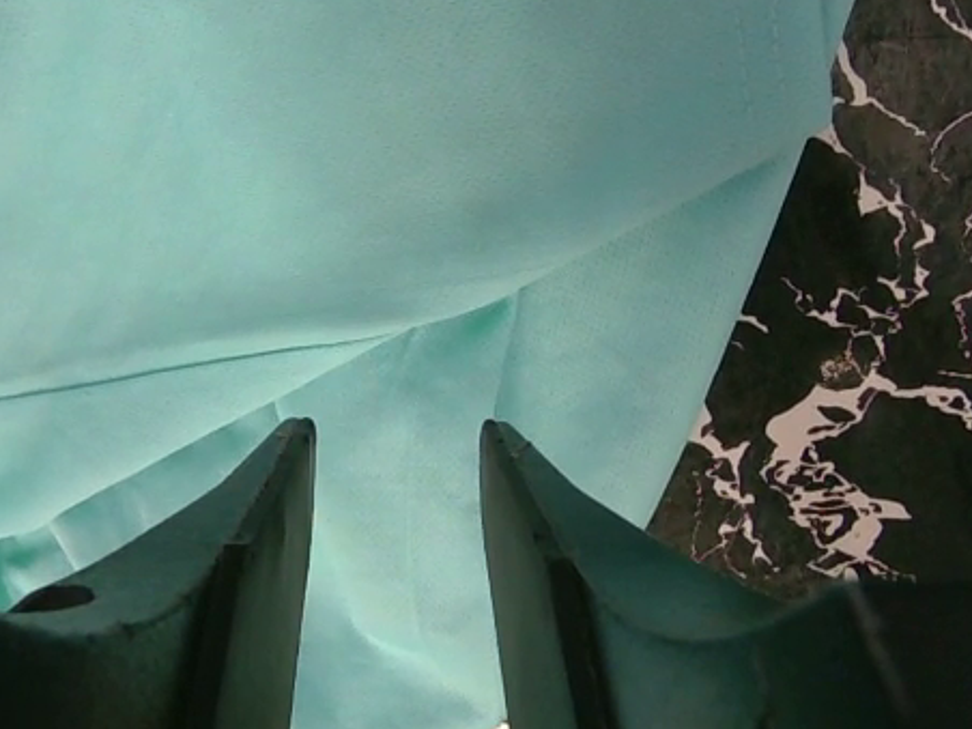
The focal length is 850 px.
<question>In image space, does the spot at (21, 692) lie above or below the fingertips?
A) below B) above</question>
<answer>A</answer>
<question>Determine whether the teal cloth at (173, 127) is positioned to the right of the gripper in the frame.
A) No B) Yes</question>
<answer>A</answer>
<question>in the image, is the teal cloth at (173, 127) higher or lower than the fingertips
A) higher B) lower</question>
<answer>A</answer>
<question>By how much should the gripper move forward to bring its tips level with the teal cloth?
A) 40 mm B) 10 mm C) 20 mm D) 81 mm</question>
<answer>D</answer>
